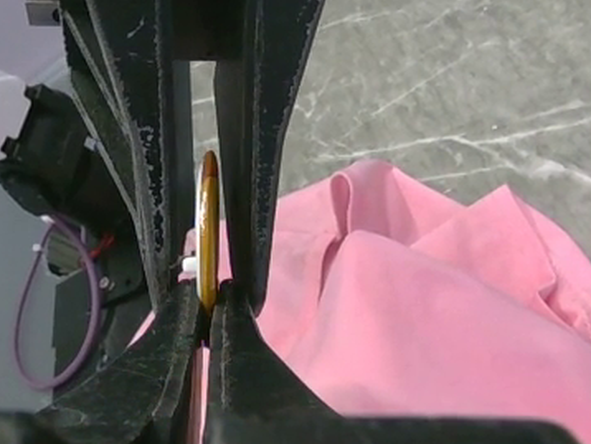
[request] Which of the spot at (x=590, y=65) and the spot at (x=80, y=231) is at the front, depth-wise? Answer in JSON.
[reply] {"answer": "spot at (x=590, y=65)"}
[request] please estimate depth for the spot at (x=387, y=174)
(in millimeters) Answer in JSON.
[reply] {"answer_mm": 445}
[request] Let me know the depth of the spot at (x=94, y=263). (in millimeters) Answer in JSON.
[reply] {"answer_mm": 570}
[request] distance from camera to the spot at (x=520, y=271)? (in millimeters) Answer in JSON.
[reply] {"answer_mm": 353}
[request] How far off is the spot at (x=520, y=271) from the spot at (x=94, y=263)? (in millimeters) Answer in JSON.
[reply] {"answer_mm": 368}
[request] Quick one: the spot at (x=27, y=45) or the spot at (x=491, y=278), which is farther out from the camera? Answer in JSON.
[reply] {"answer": "spot at (x=27, y=45)"}
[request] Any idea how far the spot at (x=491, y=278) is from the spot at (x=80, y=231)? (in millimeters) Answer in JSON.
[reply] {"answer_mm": 387}
